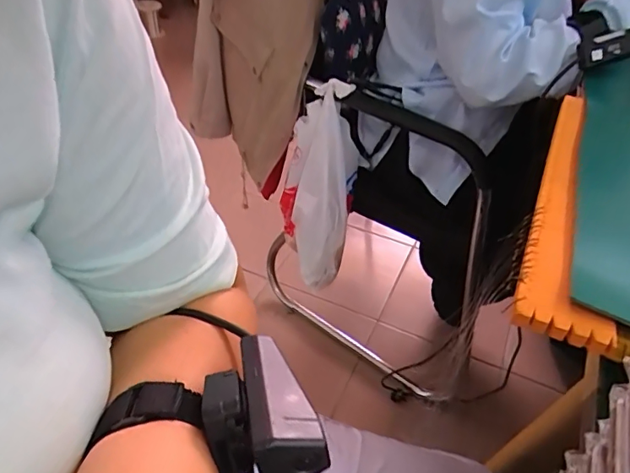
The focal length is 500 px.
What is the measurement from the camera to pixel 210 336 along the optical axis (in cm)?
27.9

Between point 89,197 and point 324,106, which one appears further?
point 324,106

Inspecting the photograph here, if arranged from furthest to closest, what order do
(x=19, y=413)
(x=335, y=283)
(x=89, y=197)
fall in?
(x=335, y=283), (x=89, y=197), (x=19, y=413)

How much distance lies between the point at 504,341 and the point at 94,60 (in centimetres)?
117.4

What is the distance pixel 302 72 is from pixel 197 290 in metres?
0.725

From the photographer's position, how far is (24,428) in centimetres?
17.2

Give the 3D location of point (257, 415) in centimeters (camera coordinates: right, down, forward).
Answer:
(-2.3, 7.3, 20.4)

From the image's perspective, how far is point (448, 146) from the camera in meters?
0.842

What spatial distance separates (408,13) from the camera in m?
0.932

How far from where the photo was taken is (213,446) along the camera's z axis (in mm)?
206

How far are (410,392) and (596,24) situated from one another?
2.663 ft

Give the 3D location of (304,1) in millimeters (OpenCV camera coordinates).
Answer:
(-19, -418, 894)

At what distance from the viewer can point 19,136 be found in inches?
6.21

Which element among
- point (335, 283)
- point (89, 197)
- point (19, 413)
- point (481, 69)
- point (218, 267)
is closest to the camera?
point (19, 413)

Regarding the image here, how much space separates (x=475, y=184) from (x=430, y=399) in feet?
1.742

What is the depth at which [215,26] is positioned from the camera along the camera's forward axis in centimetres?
95.2

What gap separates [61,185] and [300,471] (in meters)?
0.151

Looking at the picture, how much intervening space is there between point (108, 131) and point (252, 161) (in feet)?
2.895

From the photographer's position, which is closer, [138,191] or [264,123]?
[138,191]

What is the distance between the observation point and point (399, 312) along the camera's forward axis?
138.6 cm

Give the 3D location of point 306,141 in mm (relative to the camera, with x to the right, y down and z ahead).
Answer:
(-16, -185, 982)

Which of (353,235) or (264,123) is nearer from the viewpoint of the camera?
(264,123)

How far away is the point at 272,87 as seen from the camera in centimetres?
94.7
